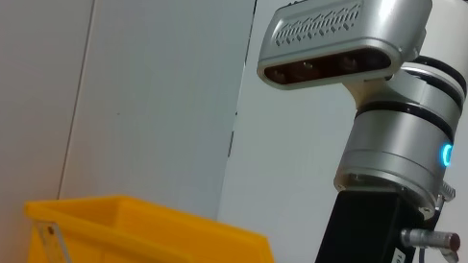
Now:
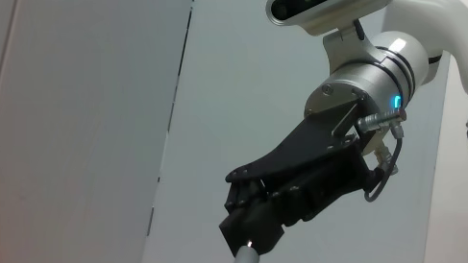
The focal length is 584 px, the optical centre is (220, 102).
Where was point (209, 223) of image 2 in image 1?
[285, 145]
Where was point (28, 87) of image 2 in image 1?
[118, 14]
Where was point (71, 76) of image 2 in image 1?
[156, 4]
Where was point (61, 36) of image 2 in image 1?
out of view
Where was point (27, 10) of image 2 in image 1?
out of view
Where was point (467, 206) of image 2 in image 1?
out of view
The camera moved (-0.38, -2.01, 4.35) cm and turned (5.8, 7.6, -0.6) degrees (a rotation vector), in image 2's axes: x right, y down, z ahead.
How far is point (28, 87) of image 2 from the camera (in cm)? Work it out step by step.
Match in image 1: (118, 14)
Lens distortion: small
Without the rotation = (118, 14) rotated by (-5.8, -7.6, 0.6) degrees = (38, 70)
Shift in y = 70 − 87 = -17 px
Pixels from centre = 70 − 102 = -32 px
Depth = (focal length × move down − pixels from centre × move ahead) ÷ shift = (584 × (-2.01) − (-32) × 4.35) ÷ (-17) = (-1173.84 − (-139.2)) ÷ (-17) = -1034.64 ÷ (-17) = 60.9 cm
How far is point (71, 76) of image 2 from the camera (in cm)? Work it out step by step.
Match in image 1: (156, 4)
Lens distortion: small
Without the rotation = (156, 4) rotated by (-5.8, -7.6, 0.6) degrees = (78, 61)
Shift in y = 61 − 76 = -15 px
Pixels from centre = 61 − 102 = -41 px
Depth = (focal length × move down − pixels from centre × move ahead) ÷ shift = (584 × (-2.01) − (-41) × 4.35) ÷ (-15) = (-1173.84 − (-178.35)) ÷ (-15) = -995.49 ÷ (-15) = 66.4 cm
